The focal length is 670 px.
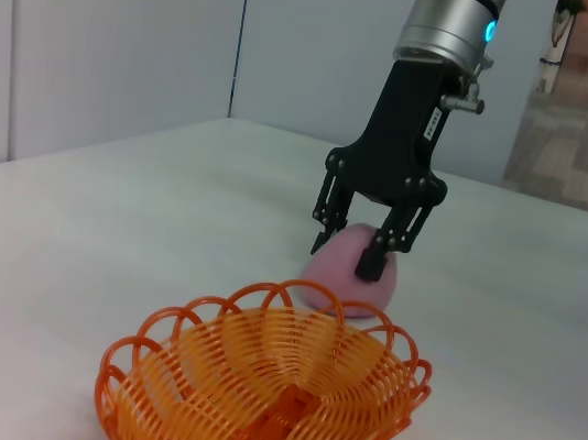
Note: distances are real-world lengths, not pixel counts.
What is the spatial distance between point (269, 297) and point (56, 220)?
0.701ft

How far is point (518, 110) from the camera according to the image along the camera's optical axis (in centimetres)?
78.0

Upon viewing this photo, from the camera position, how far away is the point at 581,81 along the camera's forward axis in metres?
3.384

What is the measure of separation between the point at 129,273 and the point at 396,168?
0.597 ft

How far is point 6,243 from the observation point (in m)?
0.443

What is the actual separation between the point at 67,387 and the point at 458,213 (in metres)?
0.456

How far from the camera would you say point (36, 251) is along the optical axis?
1.442 ft

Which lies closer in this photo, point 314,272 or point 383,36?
point 314,272

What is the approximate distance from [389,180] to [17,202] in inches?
11.36

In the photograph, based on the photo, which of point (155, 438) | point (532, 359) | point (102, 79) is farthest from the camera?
point (102, 79)

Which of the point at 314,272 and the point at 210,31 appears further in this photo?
the point at 210,31

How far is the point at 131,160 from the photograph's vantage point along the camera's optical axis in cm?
65.9

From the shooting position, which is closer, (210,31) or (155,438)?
(155,438)

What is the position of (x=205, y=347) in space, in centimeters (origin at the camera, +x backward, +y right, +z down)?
(-31.8, -4.2, 6.0)

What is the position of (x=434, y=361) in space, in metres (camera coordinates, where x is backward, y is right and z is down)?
(-0.393, 0.082, 0.083)

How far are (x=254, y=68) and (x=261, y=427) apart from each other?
2.106 ft

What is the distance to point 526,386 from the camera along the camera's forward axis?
1.262 feet

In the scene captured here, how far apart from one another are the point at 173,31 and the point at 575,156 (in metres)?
2.569

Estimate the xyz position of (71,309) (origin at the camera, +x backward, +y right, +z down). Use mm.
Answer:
(-379, -126, 51)

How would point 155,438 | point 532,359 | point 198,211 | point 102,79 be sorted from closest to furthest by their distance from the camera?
1. point 155,438
2. point 532,359
3. point 198,211
4. point 102,79

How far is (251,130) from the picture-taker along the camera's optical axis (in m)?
0.860

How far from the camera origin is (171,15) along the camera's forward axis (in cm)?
72.3

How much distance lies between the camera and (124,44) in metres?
0.673
